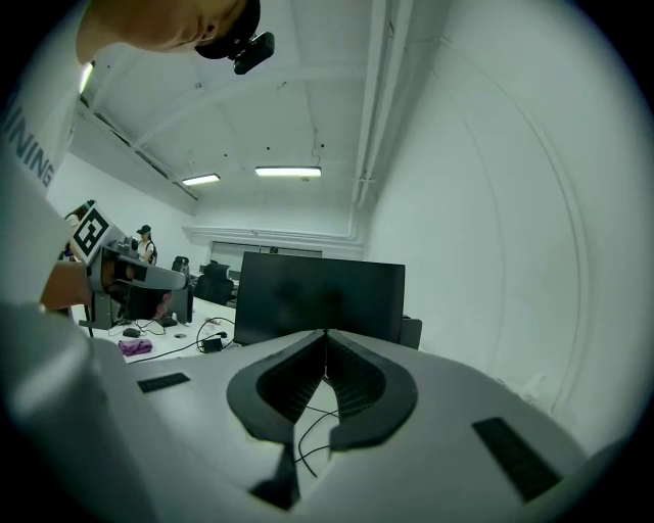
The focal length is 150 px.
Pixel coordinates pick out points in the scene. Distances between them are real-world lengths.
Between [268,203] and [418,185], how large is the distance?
372.5cm

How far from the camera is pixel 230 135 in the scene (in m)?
2.156

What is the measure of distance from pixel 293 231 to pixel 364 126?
251.3 centimetres

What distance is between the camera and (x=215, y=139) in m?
2.198

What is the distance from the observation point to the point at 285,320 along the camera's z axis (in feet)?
1.719

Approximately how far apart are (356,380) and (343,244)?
3.718 metres

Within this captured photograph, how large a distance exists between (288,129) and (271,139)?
0.436 meters

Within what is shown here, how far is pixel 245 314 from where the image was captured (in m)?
0.535

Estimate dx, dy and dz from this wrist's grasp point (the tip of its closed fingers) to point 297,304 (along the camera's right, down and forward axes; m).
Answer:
(-0.098, 0.109, 0.423)

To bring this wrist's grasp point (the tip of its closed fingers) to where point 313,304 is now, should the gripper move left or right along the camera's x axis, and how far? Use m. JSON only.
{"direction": "left", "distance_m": 0.043}

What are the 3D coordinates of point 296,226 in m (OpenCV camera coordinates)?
(-0.764, -0.821, 3.775)

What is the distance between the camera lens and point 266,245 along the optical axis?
4.117m

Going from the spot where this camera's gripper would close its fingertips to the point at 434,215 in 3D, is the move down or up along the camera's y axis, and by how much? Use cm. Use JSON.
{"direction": "up", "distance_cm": 36.1}

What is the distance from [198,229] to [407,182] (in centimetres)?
525.4

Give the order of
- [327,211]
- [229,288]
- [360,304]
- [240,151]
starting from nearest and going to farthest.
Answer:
[360,304] < [229,288] < [240,151] < [327,211]

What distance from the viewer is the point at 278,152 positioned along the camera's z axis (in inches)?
104.45

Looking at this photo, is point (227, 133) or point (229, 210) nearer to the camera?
point (227, 133)

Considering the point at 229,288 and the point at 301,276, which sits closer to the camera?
the point at 301,276

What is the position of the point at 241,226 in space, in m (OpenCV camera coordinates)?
(-2.395, -0.917, 3.954)

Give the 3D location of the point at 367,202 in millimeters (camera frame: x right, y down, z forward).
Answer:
(961, -1359, 3546)

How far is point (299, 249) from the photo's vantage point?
407.2cm

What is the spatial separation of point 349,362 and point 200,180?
13.922 ft

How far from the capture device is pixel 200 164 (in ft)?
9.451

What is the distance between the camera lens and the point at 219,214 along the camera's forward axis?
13.421 feet

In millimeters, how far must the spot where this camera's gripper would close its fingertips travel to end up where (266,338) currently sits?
526

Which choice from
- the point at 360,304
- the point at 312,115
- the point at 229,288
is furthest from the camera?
the point at 312,115

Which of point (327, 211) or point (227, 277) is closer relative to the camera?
point (227, 277)
